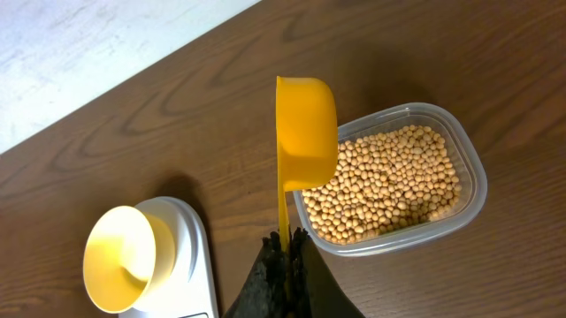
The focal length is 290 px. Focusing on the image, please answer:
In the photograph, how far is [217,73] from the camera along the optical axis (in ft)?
1.507

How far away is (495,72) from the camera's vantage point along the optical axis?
12.09 inches

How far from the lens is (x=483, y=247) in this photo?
27.3cm

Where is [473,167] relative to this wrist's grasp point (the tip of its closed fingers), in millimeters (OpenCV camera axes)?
(157, -27, 135)

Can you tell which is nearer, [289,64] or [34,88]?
[289,64]

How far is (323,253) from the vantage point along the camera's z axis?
12.92 inches

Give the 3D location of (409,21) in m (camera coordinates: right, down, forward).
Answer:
(0.163, -0.172, 0.360)

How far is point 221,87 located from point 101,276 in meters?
0.306

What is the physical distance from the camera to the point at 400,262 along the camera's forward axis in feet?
0.974

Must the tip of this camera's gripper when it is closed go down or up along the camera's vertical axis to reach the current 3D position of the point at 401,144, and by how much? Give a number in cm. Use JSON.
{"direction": "up", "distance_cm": 4.8}

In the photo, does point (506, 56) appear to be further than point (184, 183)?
No

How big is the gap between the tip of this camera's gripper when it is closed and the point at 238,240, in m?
0.292

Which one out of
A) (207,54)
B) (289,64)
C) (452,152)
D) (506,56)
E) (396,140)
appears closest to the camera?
(452,152)

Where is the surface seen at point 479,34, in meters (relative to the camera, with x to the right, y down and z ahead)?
(0.228, -0.141, 0.324)

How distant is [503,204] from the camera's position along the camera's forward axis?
275mm

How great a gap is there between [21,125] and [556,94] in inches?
33.72

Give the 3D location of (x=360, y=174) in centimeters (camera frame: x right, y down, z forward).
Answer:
(7.8, 1.7, 27.9)

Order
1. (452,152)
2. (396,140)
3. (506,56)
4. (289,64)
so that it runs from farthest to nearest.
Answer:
(289,64), (506,56), (396,140), (452,152)

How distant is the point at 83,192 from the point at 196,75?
295 mm

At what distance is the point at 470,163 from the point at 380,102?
13.9 centimetres

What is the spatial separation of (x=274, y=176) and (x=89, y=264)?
0.256m

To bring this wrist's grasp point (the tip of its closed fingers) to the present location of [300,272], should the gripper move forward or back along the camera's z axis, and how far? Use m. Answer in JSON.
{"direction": "back", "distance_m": 0.022}

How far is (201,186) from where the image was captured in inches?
16.40

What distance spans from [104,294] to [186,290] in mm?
95

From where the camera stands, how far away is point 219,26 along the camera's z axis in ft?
1.596

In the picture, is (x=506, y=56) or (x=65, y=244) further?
(x=65, y=244)

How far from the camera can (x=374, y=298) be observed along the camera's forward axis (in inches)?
11.73
